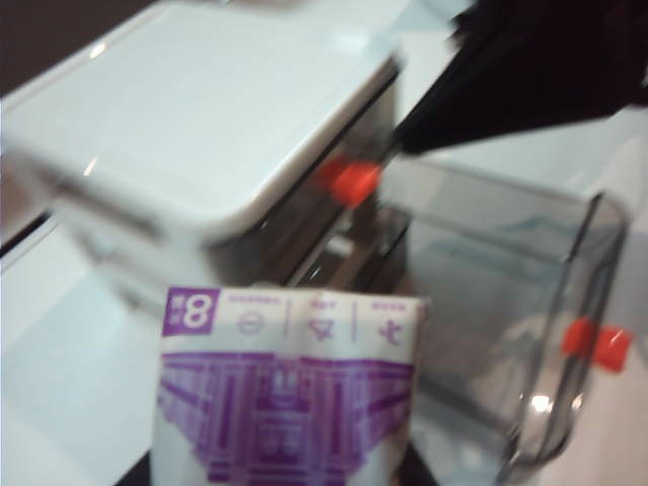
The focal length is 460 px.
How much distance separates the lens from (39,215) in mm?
416

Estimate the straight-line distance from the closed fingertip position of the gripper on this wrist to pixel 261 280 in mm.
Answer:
102

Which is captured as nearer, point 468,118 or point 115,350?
point 468,118

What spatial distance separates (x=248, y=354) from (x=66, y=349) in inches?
11.46

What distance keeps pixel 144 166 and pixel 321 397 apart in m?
0.128

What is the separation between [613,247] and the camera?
313 mm

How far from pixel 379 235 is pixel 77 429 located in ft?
0.716

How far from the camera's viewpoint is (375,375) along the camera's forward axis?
0.087 m

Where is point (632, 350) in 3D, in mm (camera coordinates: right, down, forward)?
(173, 62, 267)

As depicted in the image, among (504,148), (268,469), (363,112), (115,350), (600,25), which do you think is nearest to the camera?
(268,469)

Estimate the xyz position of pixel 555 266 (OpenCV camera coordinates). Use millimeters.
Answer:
(149, 15, 310)

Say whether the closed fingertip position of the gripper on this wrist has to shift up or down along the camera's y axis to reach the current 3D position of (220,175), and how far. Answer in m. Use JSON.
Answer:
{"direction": "up", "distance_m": 0.063}

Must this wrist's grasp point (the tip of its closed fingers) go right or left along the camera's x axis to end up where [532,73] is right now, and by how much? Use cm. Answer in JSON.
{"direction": "right", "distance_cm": 8.7}

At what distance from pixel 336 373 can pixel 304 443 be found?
0.044 feet

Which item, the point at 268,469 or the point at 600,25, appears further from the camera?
the point at 600,25

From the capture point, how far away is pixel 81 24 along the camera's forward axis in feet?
1.663

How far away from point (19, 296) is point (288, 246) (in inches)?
10.99

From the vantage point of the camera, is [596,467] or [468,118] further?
[596,467]

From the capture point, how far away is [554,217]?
1.103ft

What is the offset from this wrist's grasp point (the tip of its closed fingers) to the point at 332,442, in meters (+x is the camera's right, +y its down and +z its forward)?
(0.009, -0.002, -0.013)

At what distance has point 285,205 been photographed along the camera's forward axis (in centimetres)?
17.9

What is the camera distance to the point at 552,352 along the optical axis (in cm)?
27.2

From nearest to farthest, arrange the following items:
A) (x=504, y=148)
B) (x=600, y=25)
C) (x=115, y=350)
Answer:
(x=600, y=25), (x=115, y=350), (x=504, y=148)

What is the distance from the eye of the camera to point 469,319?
0.293 meters

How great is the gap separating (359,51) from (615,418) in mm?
229

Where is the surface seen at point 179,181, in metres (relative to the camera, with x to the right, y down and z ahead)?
(-0.055, -0.023, 0.167)

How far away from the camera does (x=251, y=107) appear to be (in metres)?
0.192
